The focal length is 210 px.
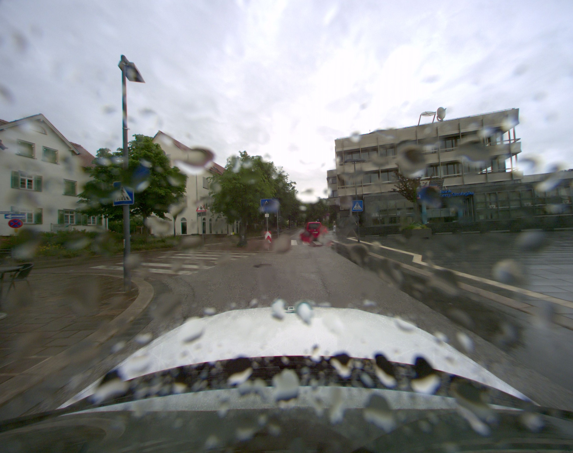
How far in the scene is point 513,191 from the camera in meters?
23.3

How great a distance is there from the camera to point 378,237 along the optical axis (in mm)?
20507

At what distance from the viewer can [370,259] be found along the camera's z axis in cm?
919

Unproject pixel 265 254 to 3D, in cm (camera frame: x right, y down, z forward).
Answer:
(-140, 160, 1186)

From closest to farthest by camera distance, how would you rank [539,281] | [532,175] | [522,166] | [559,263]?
[539,281]
[559,263]
[522,166]
[532,175]

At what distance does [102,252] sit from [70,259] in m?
1.70

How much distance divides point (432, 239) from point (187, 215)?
28614 millimetres

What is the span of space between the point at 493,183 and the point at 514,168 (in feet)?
8.38

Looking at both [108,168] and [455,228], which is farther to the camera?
[455,228]

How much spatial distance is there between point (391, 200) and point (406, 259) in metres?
20.1

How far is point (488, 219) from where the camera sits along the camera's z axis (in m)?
23.8

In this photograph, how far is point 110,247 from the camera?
52.7ft

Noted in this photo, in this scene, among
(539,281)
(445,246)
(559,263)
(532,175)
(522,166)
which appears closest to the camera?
(539,281)

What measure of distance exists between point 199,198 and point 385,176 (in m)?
28.7

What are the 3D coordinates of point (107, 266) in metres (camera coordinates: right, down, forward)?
(-8.37, 1.85, 9.79)

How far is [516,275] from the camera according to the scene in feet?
18.2

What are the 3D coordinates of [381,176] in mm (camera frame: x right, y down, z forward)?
(15071, -7944, 35753)

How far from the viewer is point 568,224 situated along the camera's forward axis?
16.9m

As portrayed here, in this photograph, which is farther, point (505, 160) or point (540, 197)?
point (505, 160)

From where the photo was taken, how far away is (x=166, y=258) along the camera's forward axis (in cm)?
1181

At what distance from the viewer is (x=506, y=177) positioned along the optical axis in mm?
26594

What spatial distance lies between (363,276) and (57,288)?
27.5 ft

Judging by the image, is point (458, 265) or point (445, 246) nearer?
point (458, 265)
